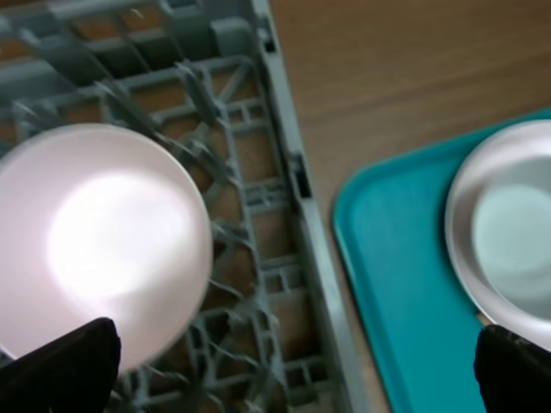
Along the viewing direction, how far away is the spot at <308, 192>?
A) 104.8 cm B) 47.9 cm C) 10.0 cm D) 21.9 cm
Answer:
D
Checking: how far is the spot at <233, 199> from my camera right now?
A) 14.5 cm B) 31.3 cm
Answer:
B
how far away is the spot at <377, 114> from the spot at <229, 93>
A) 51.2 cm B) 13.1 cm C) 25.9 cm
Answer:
B
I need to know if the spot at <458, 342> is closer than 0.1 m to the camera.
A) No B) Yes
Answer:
A
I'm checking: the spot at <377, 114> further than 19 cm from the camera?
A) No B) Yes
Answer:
B
